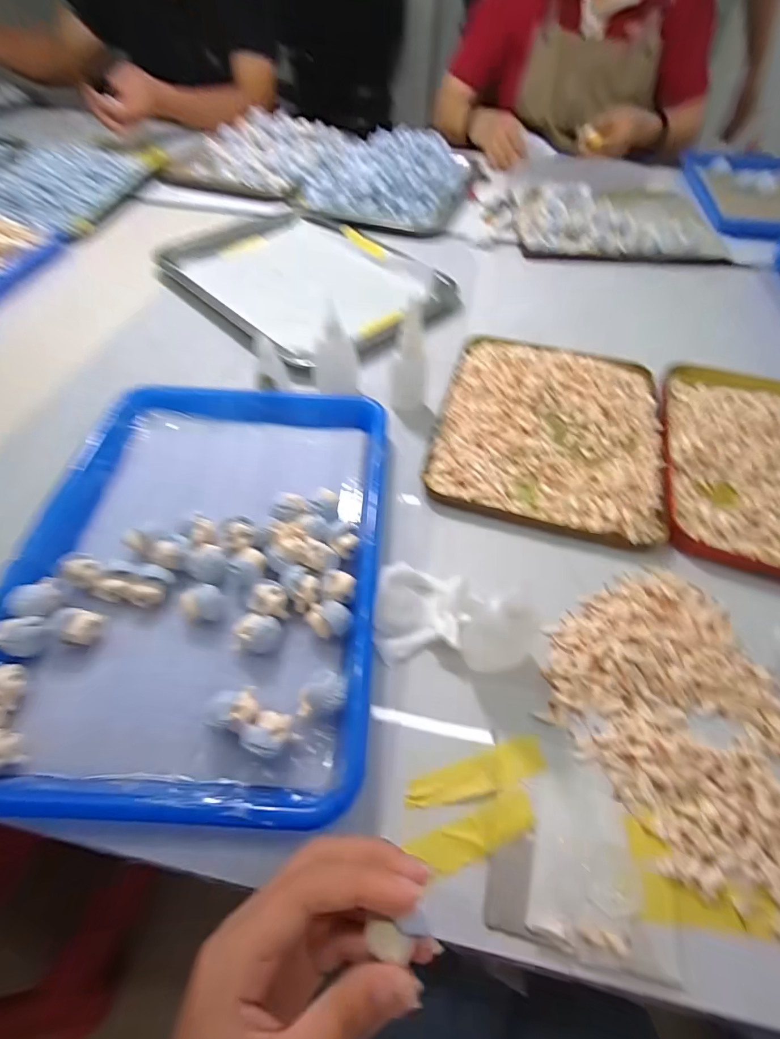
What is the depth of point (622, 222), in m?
0.675
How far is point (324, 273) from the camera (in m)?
0.571
